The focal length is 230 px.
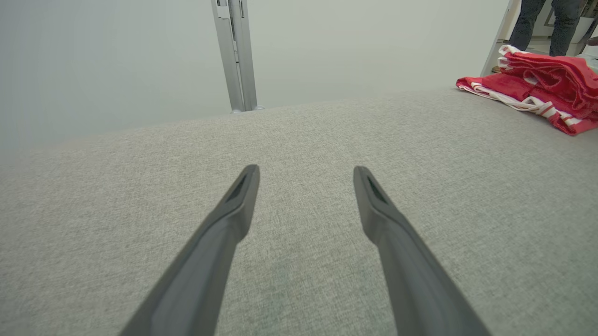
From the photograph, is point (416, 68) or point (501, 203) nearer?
point (501, 203)

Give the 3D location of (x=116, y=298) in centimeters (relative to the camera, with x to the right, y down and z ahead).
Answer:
(-10.2, 7.8, 12.3)

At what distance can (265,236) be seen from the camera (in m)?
0.15

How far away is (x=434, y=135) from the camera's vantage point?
262 millimetres

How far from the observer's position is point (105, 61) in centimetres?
48.6

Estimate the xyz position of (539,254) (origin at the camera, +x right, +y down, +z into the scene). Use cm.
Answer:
(16.2, 6.4, 14.4)

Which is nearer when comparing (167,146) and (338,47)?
(167,146)

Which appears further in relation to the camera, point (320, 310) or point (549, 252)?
point (549, 252)

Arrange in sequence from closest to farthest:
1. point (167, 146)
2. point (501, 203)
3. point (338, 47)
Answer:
1. point (501, 203)
2. point (167, 146)
3. point (338, 47)

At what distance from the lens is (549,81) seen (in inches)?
12.27

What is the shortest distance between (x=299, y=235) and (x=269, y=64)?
0.57m

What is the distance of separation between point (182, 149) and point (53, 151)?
16.1 centimetres

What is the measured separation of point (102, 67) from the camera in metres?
0.49

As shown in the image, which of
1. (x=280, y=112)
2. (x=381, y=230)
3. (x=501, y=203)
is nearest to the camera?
(x=381, y=230)

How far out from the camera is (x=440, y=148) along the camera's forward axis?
0.24 metres

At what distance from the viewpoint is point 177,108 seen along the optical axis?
0.60 metres

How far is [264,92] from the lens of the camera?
0.66 meters

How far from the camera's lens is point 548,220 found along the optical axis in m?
0.16

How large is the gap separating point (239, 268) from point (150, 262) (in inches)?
2.25

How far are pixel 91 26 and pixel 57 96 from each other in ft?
0.59

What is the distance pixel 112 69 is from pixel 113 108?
96mm

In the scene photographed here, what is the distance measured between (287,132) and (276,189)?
0.10 metres

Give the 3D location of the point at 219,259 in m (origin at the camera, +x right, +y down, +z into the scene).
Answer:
(-0.023, 0.029, 0.066)
